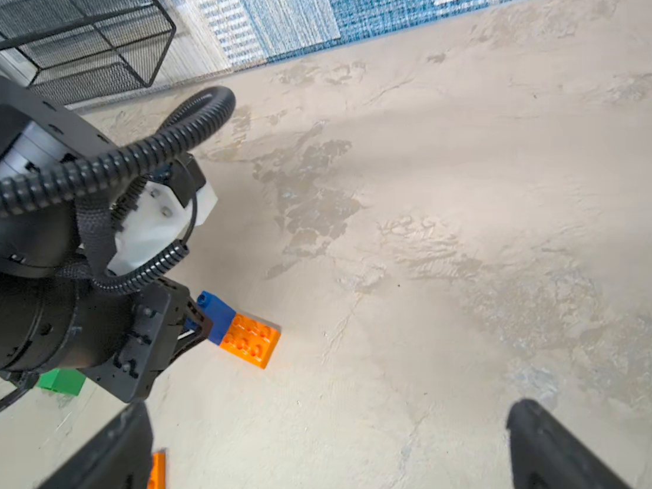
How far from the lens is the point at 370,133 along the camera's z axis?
44.9 centimetres

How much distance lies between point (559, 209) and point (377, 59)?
0.986ft

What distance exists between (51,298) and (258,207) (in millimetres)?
263

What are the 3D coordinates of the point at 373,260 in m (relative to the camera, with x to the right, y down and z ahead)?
(0.044, 0.012, 0.368)

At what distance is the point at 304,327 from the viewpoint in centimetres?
36.1

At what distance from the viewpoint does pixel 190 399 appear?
14.54 inches

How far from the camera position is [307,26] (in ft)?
1.885

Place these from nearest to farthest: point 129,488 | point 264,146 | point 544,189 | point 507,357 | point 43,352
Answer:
point 129,488
point 43,352
point 507,357
point 544,189
point 264,146

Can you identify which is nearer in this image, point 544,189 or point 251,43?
point 544,189

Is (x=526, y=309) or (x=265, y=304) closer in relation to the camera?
(x=526, y=309)

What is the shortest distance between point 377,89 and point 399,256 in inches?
8.85

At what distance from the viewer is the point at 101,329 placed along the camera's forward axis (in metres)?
0.242

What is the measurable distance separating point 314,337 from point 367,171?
172 millimetres

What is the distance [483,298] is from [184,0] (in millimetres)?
572

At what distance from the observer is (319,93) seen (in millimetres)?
519

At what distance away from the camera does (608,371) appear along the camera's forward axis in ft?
0.875

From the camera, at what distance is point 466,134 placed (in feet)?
1.312

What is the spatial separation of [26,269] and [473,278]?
0.294 meters

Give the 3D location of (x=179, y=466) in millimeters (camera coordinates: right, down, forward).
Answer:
(-119, 166, 343)

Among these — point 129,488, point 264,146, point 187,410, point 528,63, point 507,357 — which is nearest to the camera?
point 129,488

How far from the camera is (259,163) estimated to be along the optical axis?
494 mm

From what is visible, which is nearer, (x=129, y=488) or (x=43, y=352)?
(x=129, y=488)

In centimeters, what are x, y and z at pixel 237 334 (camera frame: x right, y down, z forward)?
(-8.1, 7.5, 37.5)
